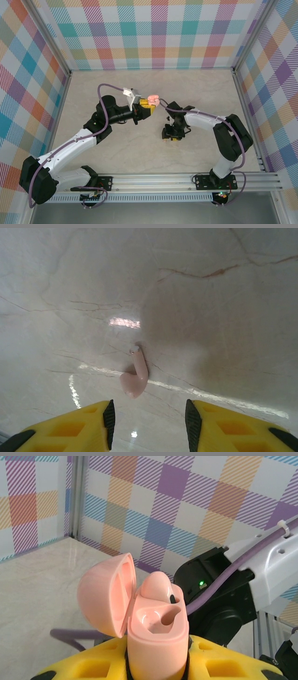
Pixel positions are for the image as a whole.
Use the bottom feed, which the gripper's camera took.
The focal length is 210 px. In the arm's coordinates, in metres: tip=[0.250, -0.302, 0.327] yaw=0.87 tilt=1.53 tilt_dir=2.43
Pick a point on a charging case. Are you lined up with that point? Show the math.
Charging case: pixel (154, 646)
Where the gripper would land, going straight down: (158, 648)
Offset right in the picture ≈ -0.007 m
Offset up in the picture ≈ -0.021 m
Picture right, in the arm's axes = (cos(yaw), sin(yaw)) = (cos(0.87), sin(0.87)) = (0.645, 0.764)
Picture up, in the arm's axes = (-sin(yaw), cos(yaw)) = (-0.764, 0.645)
Move = offset right * picture right + offset up * picture up = -0.007 * (0.645, 0.764) + (-0.021) * (-0.764, 0.645) = (0.012, -0.019) m
New position = tip + move = (0.250, -0.302) + (0.012, -0.019) = (0.262, -0.321) m
Length of the move = sqrt(0.012^2 + (-0.019)^2) = 0.022 m
Lined up (within 0.02 m)? 0.022 >= 0.02, so no
